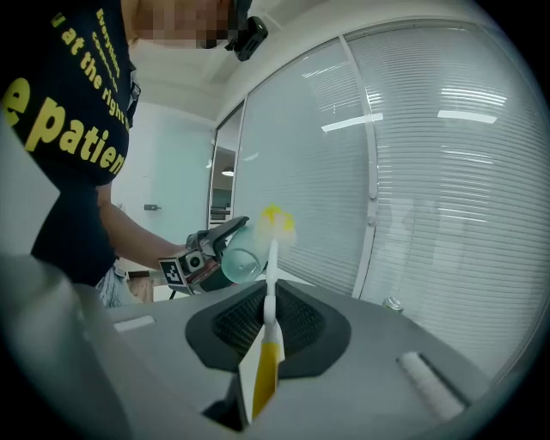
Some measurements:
In this image, which is closer: point (198, 225) or point (303, 180)? Tell me briefly.
Answer: Of the two, point (198, 225) and point (303, 180), the one nearest the camera is point (303, 180).
Could you estimate how far point (365, 206) is from the camera, in meters? Roughly is fine. Tell me briefly.
Answer: Measured from the camera, point (365, 206) is 0.4m away.
dist point (198, 225) to point (177, 113), in meters? Roughly is fine. Tell me briefly.
Answer: The 3D distance between point (198, 225) and point (177, 113) comes to 1.9m.
How far away from the viewer does point (215, 102) sit, in meters? Roughly is fine. Tell me briefly.
Answer: Measured from the camera, point (215, 102) is 1.5m away.
